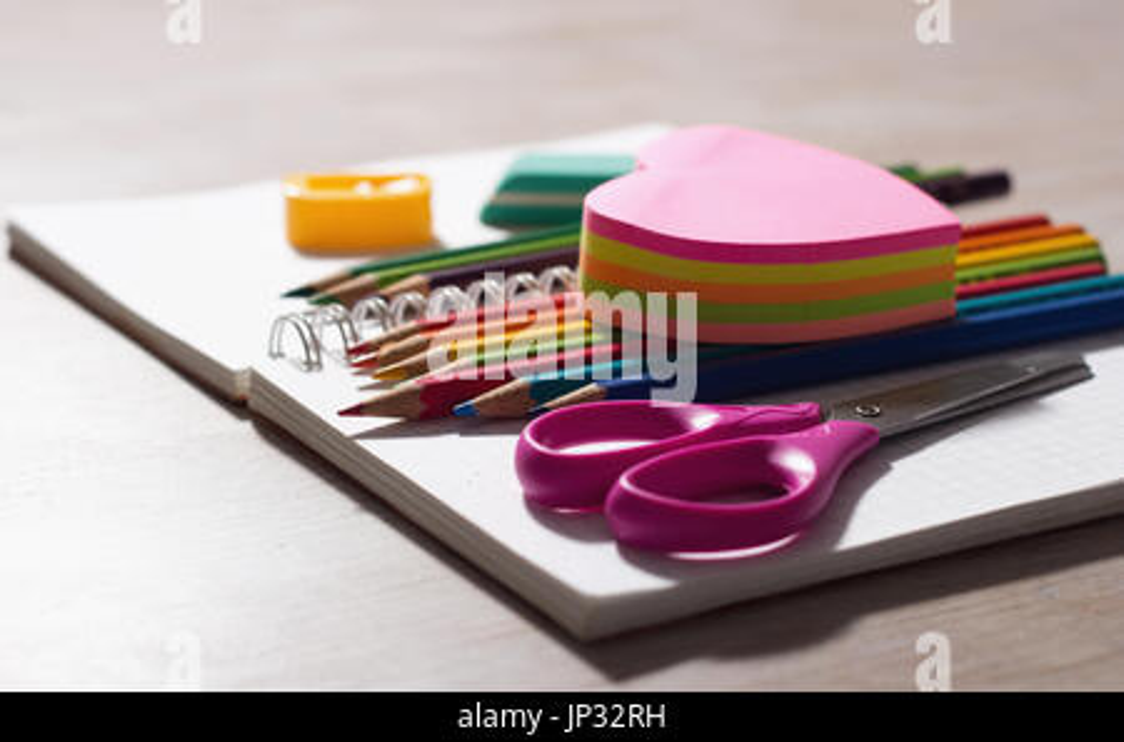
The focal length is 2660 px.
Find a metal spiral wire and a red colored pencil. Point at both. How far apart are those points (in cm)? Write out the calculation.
Metal spiral wire: pixel (403, 313), depth ≈ 56.4 cm
Red colored pencil: pixel (468, 383), depth ≈ 50.7 cm
Gap in the image plane ≈ 2.1 cm
Depth gap = 56.4 - 50.7 = 5.7 cm
Distance = √(gap in the image plane² + depth gap²) = √(2.1² + 5.7²) = 6.1 cm
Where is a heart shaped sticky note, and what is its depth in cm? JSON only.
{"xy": [773, 241], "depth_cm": 52.8}
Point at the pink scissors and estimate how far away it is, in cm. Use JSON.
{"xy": [740, 455], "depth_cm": 46.5}
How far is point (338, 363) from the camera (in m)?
0.531
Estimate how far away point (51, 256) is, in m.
0.617
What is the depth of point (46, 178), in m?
0.705
